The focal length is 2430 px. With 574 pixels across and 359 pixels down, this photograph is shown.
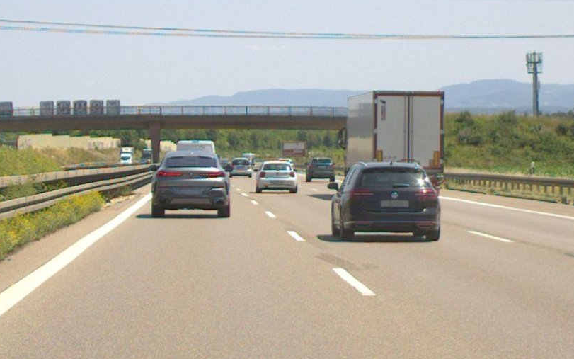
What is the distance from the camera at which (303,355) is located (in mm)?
18306

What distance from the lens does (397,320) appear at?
72.8 feet

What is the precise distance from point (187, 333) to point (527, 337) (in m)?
2.84

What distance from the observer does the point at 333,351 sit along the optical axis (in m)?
18.6

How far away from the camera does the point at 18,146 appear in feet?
149

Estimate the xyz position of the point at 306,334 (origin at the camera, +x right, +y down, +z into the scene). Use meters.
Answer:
(0.16, 1.29, 20.29)

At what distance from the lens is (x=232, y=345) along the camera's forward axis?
19.1 meters

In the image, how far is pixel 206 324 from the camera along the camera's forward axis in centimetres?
2140

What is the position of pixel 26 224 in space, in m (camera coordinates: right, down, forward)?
(-4.09, 0.69, 37.97)

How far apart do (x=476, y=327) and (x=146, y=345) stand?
11.7ft

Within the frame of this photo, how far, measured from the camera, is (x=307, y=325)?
21416mm

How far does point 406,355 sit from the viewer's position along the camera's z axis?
18423 mm

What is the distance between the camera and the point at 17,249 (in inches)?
1343

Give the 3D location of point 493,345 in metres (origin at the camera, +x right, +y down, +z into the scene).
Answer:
(1.65, 1.32, 19.44)
